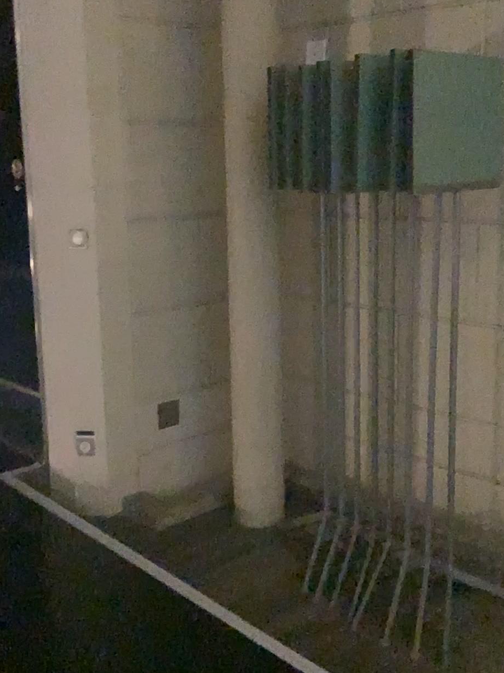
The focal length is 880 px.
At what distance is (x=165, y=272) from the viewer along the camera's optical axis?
387 cm

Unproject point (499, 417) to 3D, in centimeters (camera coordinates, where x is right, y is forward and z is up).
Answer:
(97, 341, -32)

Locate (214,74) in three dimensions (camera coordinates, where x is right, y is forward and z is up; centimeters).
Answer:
(-15, 360, 108)

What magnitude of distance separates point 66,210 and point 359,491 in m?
1.68

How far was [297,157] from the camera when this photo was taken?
114 inches

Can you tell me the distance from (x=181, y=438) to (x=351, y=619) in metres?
1.37

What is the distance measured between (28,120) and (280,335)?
1.38m

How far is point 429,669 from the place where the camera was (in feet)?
8.66

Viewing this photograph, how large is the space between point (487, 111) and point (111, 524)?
7.02 ft

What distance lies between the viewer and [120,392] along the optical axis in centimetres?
378

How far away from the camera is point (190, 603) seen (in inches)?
113

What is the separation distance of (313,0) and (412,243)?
1.17 metres

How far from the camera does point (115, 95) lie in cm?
354

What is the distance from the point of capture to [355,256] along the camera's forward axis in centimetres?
365

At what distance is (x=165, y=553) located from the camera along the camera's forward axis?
11.1ft

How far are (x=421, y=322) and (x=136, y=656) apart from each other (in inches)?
68.4

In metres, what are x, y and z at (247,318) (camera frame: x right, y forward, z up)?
(-0.02, 3.53, 0.07)

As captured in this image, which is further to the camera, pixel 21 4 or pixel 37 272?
pixel 37 272

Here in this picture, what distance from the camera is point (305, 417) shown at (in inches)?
150
